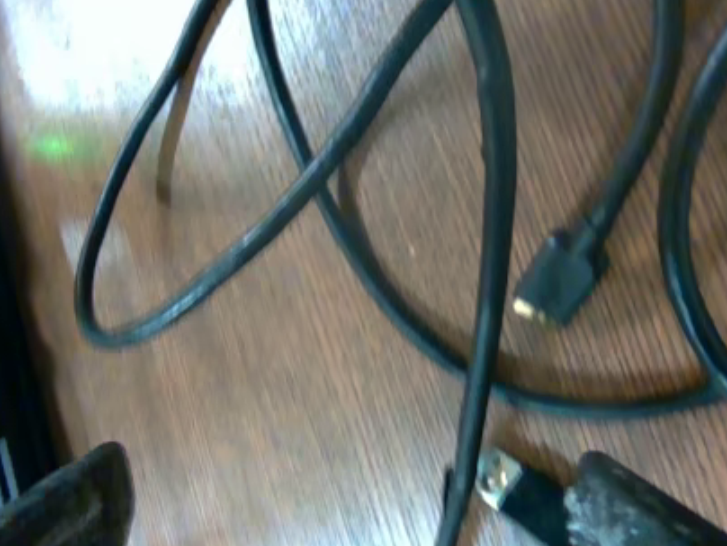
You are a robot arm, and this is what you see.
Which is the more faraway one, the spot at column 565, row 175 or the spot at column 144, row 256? the spot at column 144, row 256
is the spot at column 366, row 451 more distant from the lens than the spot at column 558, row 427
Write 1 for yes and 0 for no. 1
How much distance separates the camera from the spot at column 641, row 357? about 14.1 centimeters
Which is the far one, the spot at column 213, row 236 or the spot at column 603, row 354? the spot at column 213, row 236
